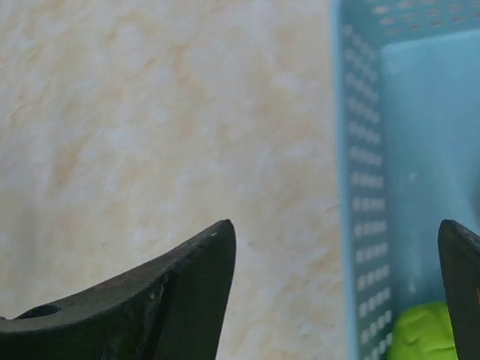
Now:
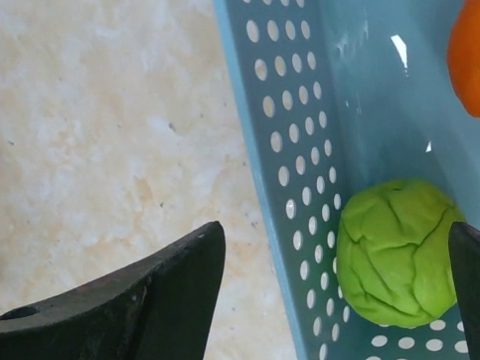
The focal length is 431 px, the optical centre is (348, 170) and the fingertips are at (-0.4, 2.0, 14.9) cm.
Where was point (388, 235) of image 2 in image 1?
[438, 338]
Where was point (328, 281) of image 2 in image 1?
out of view
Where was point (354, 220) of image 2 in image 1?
[409, 326]
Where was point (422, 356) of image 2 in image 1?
out of view
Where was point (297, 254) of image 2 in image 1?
[363, 349]
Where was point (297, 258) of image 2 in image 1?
[362, 352]
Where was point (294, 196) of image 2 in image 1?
[365, 301]
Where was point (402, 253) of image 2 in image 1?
[448, 354]
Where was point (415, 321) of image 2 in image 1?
out of view
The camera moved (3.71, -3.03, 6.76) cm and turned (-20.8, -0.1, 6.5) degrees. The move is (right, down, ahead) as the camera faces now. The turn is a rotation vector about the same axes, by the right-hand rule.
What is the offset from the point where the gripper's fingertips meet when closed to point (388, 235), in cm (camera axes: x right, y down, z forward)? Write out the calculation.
Match in image 1: (438, 338)
Lens distortion: small
With the camera's turn undone = (438, 338) rotated by (20.8, 0.1, -6.5) degrees = (442, 164)
Disparity in y = 164 − 235 = -71 px
Pixels from centre = 164 − 170 = -6 px
Depth = (focal length × move down − pixels from centre × move ahead) / disparity = (431 × (-3.03) − (-6) × 6.76) / (-71) = (-1305.93 − (-40.56)) / (-71) = -1265.37 / (-71) = 17.8 cm
Right of the camera = (x − centre x) × depth / focal length = (388 − 348) × 17.8 / 431 = 1.7 cm
Down from the camera = (y − centre y) × depth / focal length = (235 − 170) × 17.8 / 431 = 2.7 cm
From the fingertips = (right, down, depth) − fingertips = (1.7, 2.7, 17.8) − (-0.4, 2.0, 14.9) = (2.1, 0.7, 2.9) cm
Between the fingers? no
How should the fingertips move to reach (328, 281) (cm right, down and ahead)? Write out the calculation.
Match in image 1: out of view, so can't triangulate
Depth by eye ≈ 20.9 cm
Right of the camera = (x − centre x) × depth / focal length = (328 − 348) × 20.9 / 431 = -1.0 cm
Down from the camera = (y − centre y) × depth / focal length = (281 − 170) × 20.9 / 431 = 5.4 cm
From the fingertips = (right, down, depth) − fingertips = (-1.0, 5.4, 20.9) − (-0.4, 2.0, 14.9) = (-0.6, 3.4, 6.0) cm
Between the fingers? no
